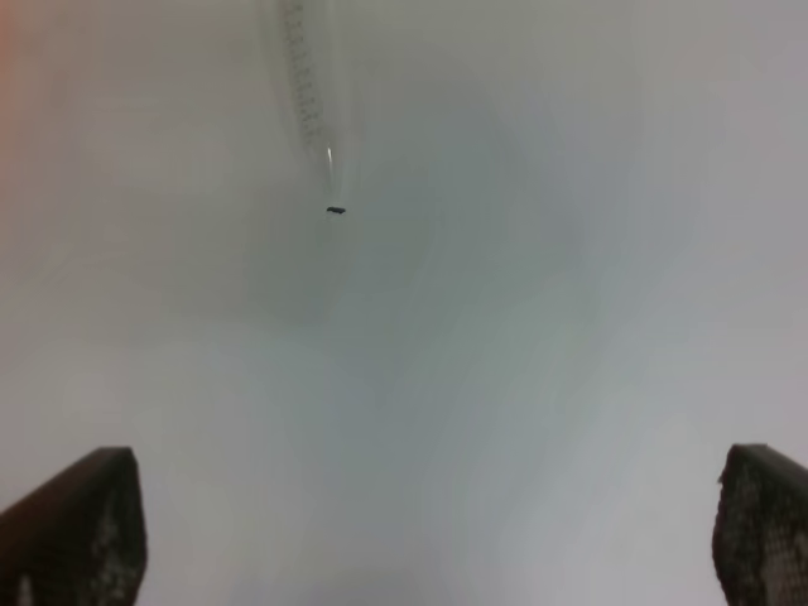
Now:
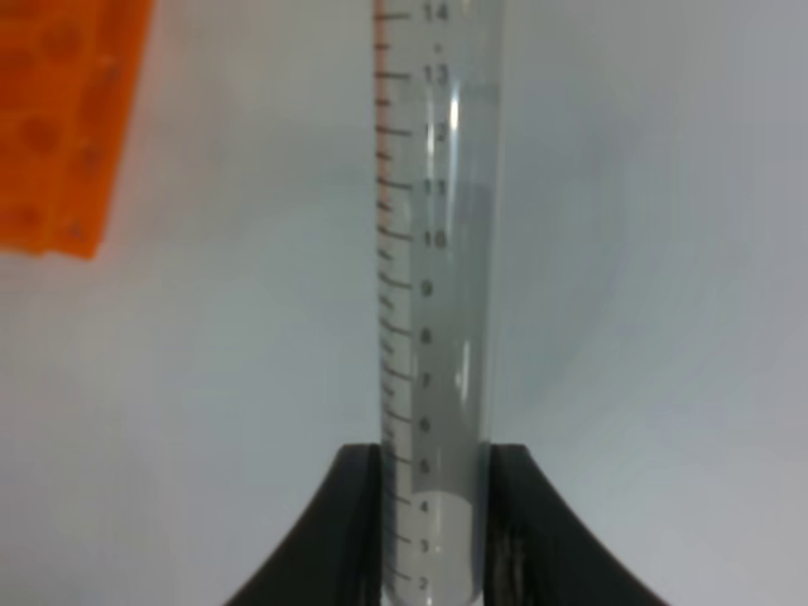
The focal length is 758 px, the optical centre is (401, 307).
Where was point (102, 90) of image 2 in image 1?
out of view
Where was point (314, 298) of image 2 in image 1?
[169, 206]
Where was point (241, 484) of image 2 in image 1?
[124, 412]
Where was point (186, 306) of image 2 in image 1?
[34, 236]
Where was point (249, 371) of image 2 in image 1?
[112, 293]
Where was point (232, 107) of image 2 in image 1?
[52, 23]
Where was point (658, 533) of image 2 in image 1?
[562, 386]
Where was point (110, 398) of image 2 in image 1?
out of view
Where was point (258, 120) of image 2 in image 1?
[79, 31]
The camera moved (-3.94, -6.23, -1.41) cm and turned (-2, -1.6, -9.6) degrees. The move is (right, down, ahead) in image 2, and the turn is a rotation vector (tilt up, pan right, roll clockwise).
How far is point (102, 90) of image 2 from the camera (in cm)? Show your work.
Same point in image 1: out of view, so can't triangulate
Depth by eye ≈ 30.0 cm
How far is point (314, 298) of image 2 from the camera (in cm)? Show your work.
Same point in image 1: (169, 206)
Lens distortion: small
With the camera's turn undone = (169, 206) rotated by (2, 1.6, 9.6) degrees = (213, 144)
Shift in y = 144 - 298 = -154 px
Pixels from centre = 144 - 307 = -163 px
Depth = (focal length × move down - pixels from centre × move ahead) / shift = (758 × (-6.23) - (-163) × (-1.41)) / (-154) = (-4722.34 - 229.83) / (-154) = -4952.17 / (-154) = 32.2 cm
